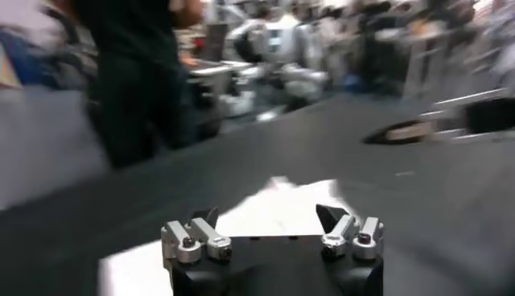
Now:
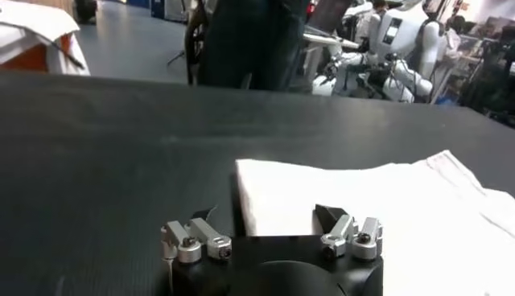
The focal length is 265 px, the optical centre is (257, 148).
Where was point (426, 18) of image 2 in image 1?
[296, 22]
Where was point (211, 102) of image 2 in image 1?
[96, 194]
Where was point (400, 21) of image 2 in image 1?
[277, 31]
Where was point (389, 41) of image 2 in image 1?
[275, 50]
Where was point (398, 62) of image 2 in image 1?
[287, 66]
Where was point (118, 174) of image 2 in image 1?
out of view
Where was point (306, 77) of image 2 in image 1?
[215, 105]
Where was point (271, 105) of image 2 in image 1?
[157, 172]
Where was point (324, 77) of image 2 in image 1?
[233, 97]
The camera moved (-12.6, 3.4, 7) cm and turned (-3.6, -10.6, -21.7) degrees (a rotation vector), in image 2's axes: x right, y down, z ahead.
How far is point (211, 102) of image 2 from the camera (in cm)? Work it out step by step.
Match in image 1: (96, 194)
Lens distortion: small
With the camera's turn undone = (96, 194) rotated by (3.6, 10.6, 21.7) degrees = (154, 126)
Parallax in x = 154 − 211 = -57 px
Pixels from centre = 154 − 257 = -103 px
Depth = (focal length × move right − pixels from centre × move ahead) / parallax = (265 × (-12.6) − (-103) × 7) / (-57) = (-3339 − (-721)) / (-57) = -2618 / (-57) = 45.9 cm
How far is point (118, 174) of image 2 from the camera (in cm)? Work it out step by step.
Match in image 1: out of view, so can't triangulate
Depth ≈ 27.2 cm
